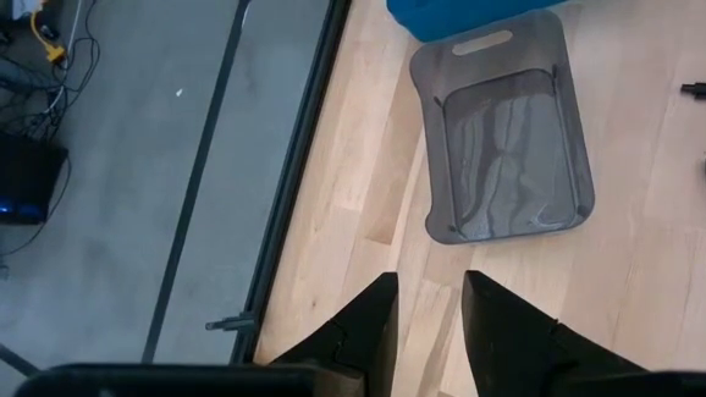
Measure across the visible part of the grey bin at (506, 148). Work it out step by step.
True span ≈ 20.6 cm
Edges: (485, 27), (513, 236)
Span in the image = √((513 − 485)² + (236 − 27)²) = 211 px
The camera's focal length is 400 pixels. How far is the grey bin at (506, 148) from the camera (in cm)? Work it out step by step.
Distance = focal length × true span ÷ span in the image = 400 × 20.6 ÷ 211 = 39.1 cm
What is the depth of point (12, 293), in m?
2.378
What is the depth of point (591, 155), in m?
0.383
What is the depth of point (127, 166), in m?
2.119
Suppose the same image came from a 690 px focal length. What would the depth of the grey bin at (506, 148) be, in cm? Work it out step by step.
Distance = focal length × true span ÷ span in the image = 690 × 20.6 ÷ 211 = 67.4 cm
